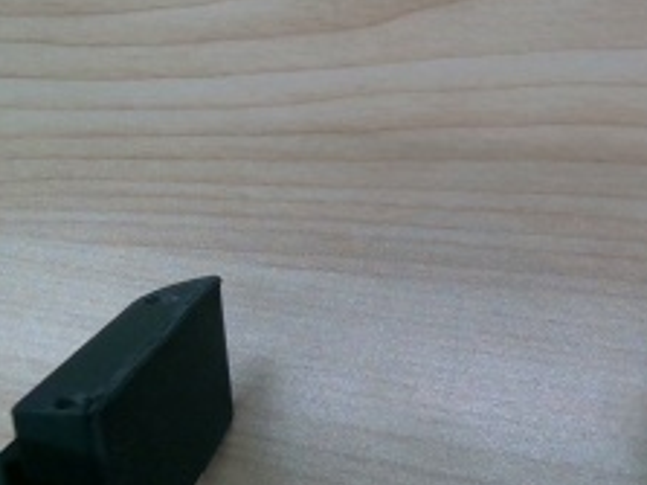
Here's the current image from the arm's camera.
How far is pixel (471, 471) from where the picture was taken, in inches? Round it. Digits only.
4

Using depth, how far is pixel (468, 277) from pixel (642, 21), in inches? Round it. Digits only.
3

Is pixel (245, 323) nearer than 3 inches to the camera or not? Yes or no?
no

How much more remote from the camera is pixel (642, 21) than pixel (166, 288), in inches? Round it. Digits only.
2

What's the depth of pixel (517, 437) in this frame, in inches? Round it. Digits only.
4

Need depth of pixel (146, 254) from the camera. Answer in inches. Round it. Digits only.
5

Along the viewing direction, how far away is pixel (468, 277), in inches? Round it. Digits only.
4

